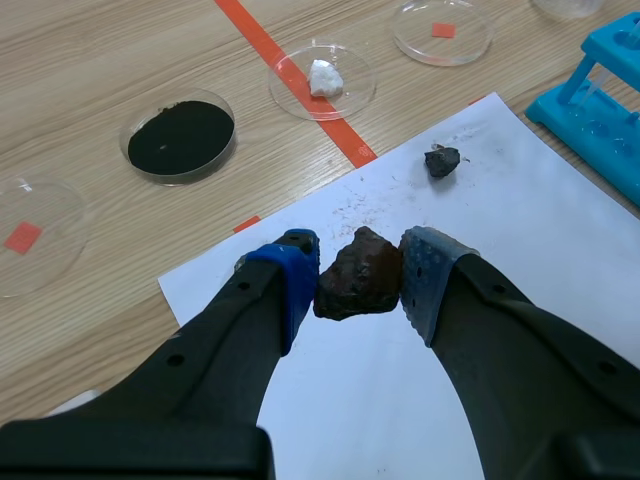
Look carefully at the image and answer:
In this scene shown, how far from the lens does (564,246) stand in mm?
262

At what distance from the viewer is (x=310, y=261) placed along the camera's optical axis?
0.387ft

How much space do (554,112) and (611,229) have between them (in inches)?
3.79

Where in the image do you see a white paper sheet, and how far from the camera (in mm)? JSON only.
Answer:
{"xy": [520, 230], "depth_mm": 269}

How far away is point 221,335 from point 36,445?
0.111ft

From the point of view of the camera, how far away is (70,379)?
229mm

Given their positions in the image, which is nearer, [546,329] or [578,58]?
[546,329]

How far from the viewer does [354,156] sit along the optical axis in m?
0.30

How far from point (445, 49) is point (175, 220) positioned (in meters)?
0.28

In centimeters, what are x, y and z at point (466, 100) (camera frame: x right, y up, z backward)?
(11.9, 12.2, -32.4)

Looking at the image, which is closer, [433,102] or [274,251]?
[274,251]

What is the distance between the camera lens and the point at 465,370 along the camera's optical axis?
0.10 meters

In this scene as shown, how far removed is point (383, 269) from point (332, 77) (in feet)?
0.82

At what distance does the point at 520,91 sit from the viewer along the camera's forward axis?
328 mm

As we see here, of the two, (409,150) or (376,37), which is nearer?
(409,150)

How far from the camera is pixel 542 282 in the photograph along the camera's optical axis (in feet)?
0.82

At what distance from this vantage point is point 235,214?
27.8cm

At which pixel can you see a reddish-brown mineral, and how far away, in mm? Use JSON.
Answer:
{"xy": [357, 282], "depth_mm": 120}

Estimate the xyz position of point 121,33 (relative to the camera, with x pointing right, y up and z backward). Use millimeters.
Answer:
(-192, 203, -369)
